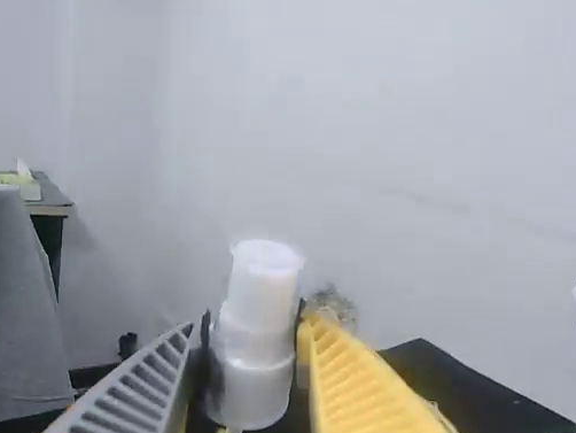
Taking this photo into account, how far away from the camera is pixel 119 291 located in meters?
1.690

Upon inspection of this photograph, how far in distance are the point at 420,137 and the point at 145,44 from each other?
835 mm

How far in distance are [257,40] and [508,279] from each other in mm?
699

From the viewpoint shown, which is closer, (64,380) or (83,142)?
(64,380)

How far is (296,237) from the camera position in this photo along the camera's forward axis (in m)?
1.113

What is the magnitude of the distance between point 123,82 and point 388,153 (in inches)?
33.29

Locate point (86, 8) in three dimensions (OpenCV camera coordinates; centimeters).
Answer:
(-55.0, -56.6, 143.2)

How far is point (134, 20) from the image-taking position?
1369 mm

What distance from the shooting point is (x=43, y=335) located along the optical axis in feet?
2.079

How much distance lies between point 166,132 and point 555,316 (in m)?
1.039

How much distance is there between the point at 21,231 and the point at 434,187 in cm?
61.7

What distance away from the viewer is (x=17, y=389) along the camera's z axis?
2.041 ft

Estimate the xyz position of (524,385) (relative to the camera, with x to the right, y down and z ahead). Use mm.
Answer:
(352, 251, 780)

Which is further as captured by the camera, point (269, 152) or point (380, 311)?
point (269, 152)

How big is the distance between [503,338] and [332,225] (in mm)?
376

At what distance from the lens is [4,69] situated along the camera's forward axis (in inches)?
52.67

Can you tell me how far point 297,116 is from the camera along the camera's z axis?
1072 millimetres

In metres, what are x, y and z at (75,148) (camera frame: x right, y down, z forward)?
(-0.632, -0.201, 1.541)

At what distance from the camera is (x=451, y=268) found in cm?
85.9

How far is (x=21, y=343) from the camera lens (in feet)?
2.043

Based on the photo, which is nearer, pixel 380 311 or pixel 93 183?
pixel 380 311

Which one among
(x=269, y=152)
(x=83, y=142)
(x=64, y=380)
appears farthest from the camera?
(x=83, y=142)

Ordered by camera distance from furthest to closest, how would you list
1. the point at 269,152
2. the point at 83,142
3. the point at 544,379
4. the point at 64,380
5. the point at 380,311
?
the point at 83,142
the point at 269,152
the point at 380,311
the point at 544,379
the point at 64,380
